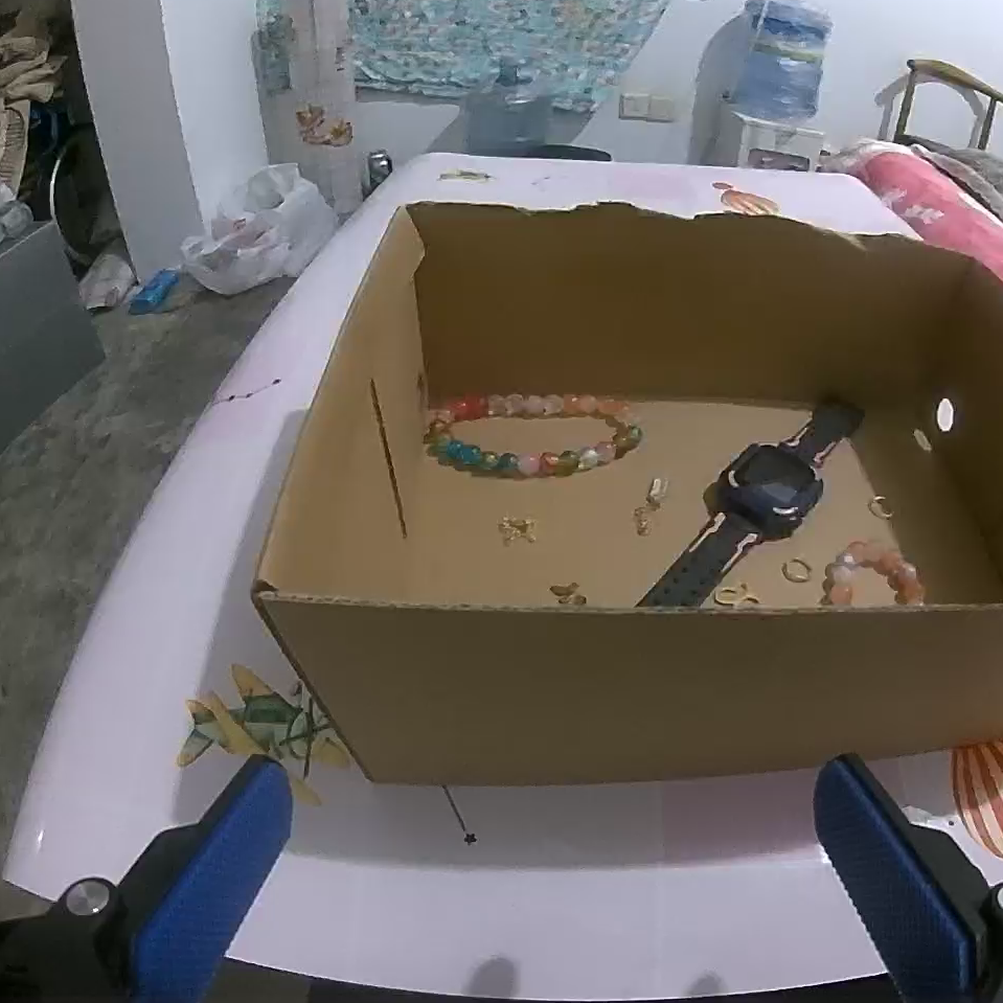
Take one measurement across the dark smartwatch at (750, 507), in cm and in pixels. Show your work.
Physical size ≈ 4.0 cm
Endpoints: (716, 481), (787, 537)
Apparent size = √((787 − 716)² + (537 − 481)²) = 90 px
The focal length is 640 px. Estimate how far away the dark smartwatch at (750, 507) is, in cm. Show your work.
Depth = focal length × physical size ÷ apparent size = 640 × 4.0 ÷ 90 = 28.4 cm
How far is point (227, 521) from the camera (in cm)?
27.6
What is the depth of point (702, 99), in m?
1.487
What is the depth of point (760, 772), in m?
0.210
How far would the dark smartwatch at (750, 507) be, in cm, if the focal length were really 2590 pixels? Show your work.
Depth = focal length × physical size ÷ apparent size = 2590 × 4.0 ÷ 90 = 115.1 cm
